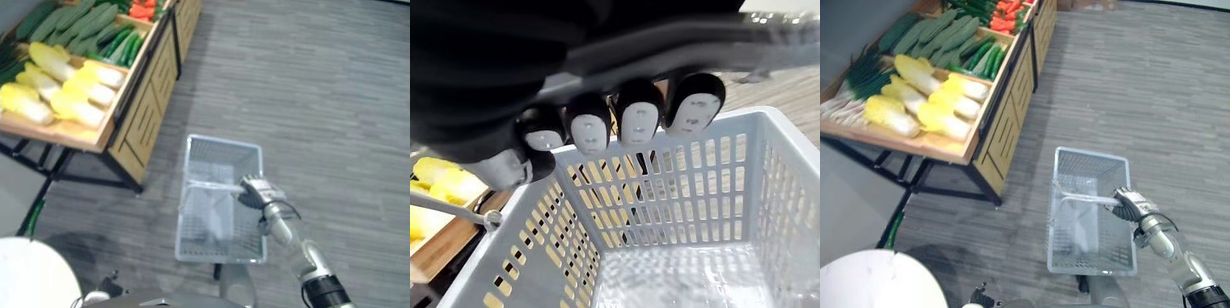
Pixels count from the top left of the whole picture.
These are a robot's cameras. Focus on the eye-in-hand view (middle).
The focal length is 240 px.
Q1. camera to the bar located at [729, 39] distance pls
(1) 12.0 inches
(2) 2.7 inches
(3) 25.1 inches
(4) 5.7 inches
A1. (2) 2.7 inches

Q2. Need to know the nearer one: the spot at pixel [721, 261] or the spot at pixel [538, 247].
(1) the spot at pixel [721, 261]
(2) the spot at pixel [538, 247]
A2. (2) the spot at pixel [538, 247]

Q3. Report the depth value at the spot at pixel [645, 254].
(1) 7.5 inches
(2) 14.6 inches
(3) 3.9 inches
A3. (2) 14.6 inches

